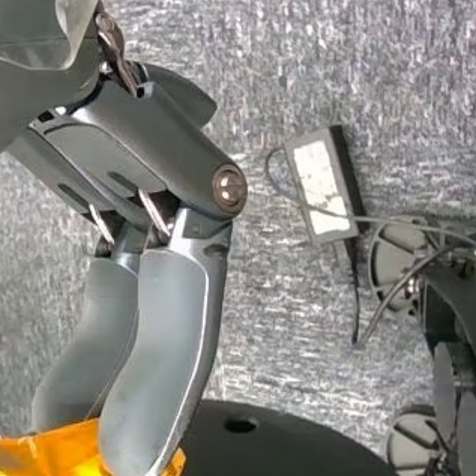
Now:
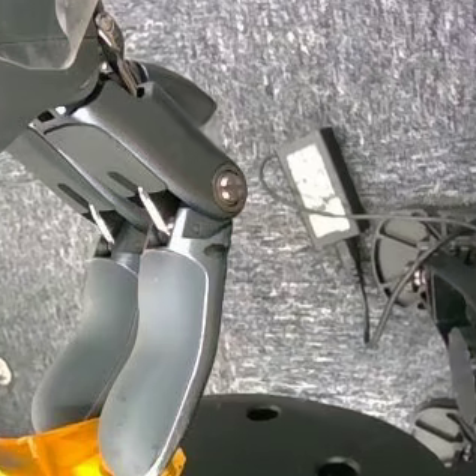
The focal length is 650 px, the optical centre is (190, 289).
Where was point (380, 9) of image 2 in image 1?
[402, 11]
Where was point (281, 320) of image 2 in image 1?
[272, 312]
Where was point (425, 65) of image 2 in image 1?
[441, 72]
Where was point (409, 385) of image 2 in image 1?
[391, 388]
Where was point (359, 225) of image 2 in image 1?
[359, 227]
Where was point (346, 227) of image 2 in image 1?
[345, 227]
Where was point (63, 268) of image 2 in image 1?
[60, 238]
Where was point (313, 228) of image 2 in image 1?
[312, 225]
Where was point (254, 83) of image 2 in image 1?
[268, 72]
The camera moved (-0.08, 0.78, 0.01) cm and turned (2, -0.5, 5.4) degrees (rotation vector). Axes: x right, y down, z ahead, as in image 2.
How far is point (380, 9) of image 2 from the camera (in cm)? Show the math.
Match in image 1: (402, 11)
Lens distortion: small
Without the rotation = (402, 11) rotated by (-2, 0.5, -5.4) degrees = (379, 18)
Shift in y = 18 − 9 = 9 px, too small to triangulate
Depth by eye ≈ 61.7 cm
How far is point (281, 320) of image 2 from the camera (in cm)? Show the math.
Match in image 1: (272, 312)
Lens distortion: small
Without the rotation = (272, 312) rotated by (-2, 0.5, -5.4) degrees = (281, 327)
Shift in y = 327 − 320 = 7 px, too small to triangulate
Depth by eye ≈ 78.9 cm
